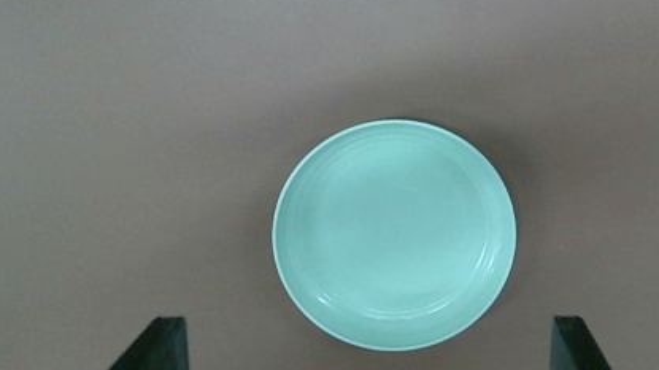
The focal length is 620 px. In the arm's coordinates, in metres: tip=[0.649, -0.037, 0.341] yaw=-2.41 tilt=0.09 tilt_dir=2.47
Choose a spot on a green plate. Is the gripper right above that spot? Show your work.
Green plate: at (393, 237)
Going straight down, the gripper lands at: (390, 97)
Gap right in the image ≈ -0.001 m
Gap up in the image ≈ -0.120 m
Image right, in the arm's axes = (cos(yaw), sin(yaw)) = (cos(-2.41), sin(-2.41)) = (-0.744, -0.668)
Image up, in the arm's axes = (-sin(yaw), cos(yaw)) = (0.668, -0.744)
Move = gap right × image right + gap up × image up = -0.001 × (-0.744, -0.668) + (-0.120) × (0.668, -0.744) = (-0.079, 0.090) m
Goal = tip + move = (0.649, -0.037) + (-0.079, 0.090) = (0.570, 0.053) m
Length of the move = √((-0.079)² + 0.090²) = 0.120 m
Lined up (within 0.02 m)? 0.120 ≥ 0.02, so no
